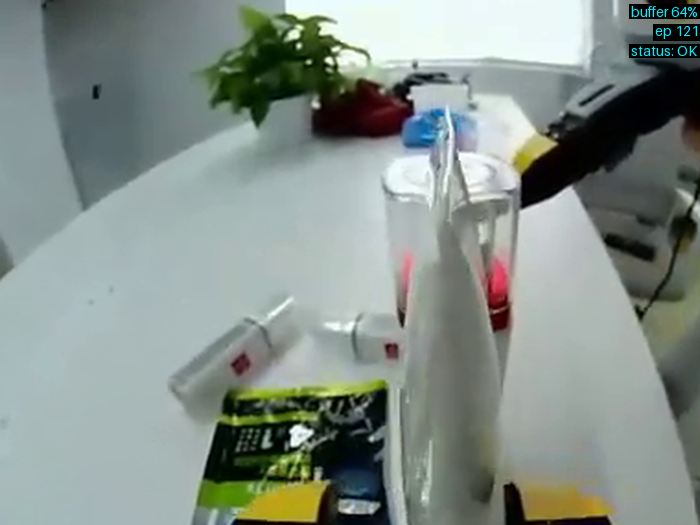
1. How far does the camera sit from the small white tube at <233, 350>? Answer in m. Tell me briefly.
The small white tube at <233, 350> sits about 0.270 meters away.
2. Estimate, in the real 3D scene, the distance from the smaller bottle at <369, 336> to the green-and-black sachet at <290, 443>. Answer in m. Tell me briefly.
The distance is about 0.090 meters.
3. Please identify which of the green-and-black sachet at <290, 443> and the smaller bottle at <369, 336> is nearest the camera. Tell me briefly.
The green-and-black sachet is closest.
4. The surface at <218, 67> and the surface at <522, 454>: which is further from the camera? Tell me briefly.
The surface at <218, 67>, by depth.
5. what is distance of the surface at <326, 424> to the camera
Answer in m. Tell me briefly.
Its depth is about 0.230 meters.
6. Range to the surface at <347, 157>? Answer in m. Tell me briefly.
Roughly 0.780 meters from the viewpoint.
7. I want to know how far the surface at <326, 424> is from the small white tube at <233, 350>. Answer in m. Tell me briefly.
0.090 meters or so.
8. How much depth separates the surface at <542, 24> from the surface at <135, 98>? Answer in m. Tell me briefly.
By about 0.670 meters.
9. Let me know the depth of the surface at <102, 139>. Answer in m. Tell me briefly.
It's roughly 2.523 meters from the lens.
